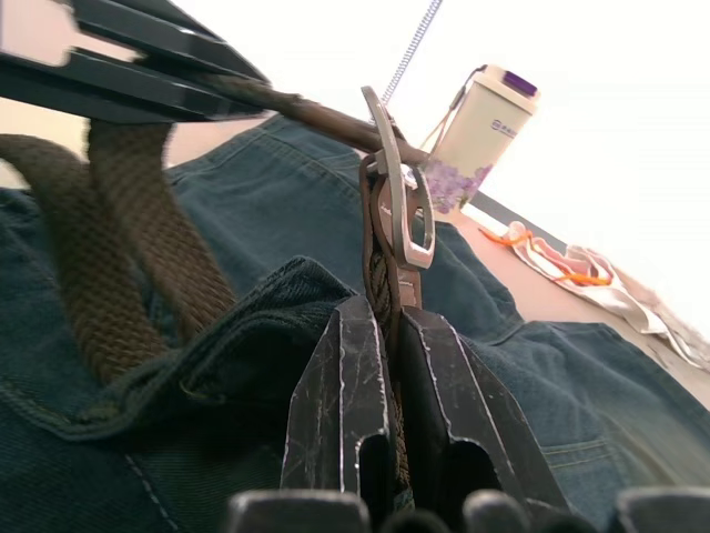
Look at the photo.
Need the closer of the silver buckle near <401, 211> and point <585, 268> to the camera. the silver buckle near <401, 211>
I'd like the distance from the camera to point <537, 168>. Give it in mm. 776 mm
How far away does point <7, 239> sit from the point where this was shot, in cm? 16.0 cm
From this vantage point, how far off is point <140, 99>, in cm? 12.4 cm
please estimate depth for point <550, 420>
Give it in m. 0.244 m
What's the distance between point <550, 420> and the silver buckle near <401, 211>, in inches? 7.9 in
